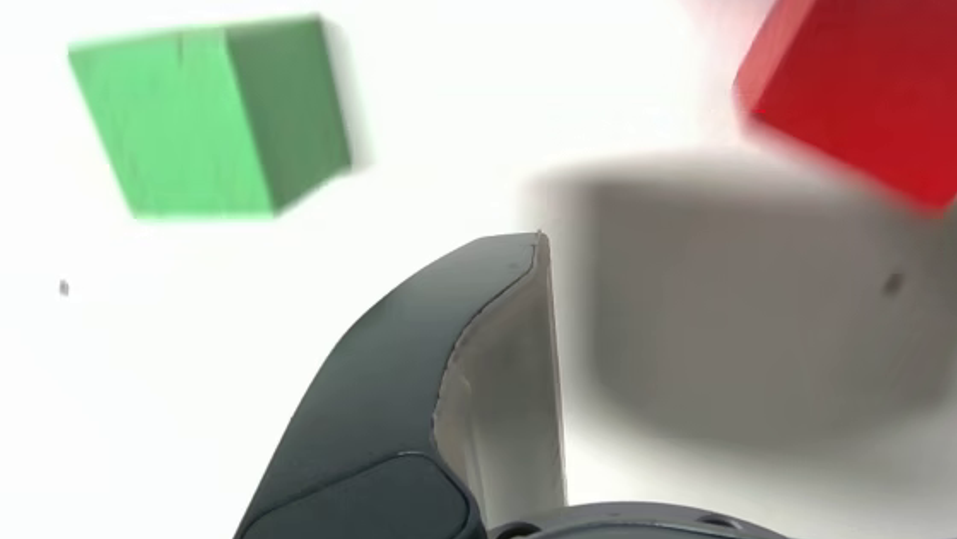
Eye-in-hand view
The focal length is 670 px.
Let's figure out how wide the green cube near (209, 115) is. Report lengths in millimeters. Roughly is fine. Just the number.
55
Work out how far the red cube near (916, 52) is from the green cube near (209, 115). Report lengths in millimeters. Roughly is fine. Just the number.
136
